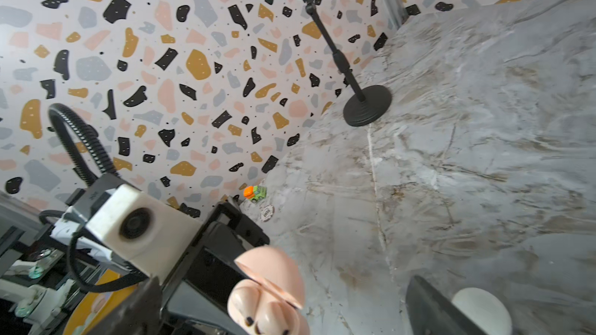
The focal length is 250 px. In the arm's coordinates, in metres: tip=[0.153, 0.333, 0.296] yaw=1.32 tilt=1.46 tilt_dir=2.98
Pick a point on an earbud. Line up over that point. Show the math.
Earbud: at (272, 325)
Where the gripper would land: below the picture
Error right in the picture ≈ -0.027 m
Error up in the picture ≈ 0.005 m
Picture right, in the arm's axes = (cos(yaw), sin(yaw)) = (cos(1.32), sin(1.32)) = (0.248, 0.969)
Picture up, in the arm's axes = (-sin(yaw), cos(yaw)) = (-0.969, 0.248)
Move = error right · picture right + error up · picture up = -0.027 · (0.248, 0.969) + 0.005 · (-0.969, 0.248) = (-0.012, -0.025) m
Target = tip + move = (0.153, 0.333) + (-0.012, -0.025) = (0.141, 0.308) m
Length of the move = √((-0.012)² + (-0.025)²) = 0.028 m
Lined up to begin with (within 0.02 m)? 0.028 ≥ 0.02, so no
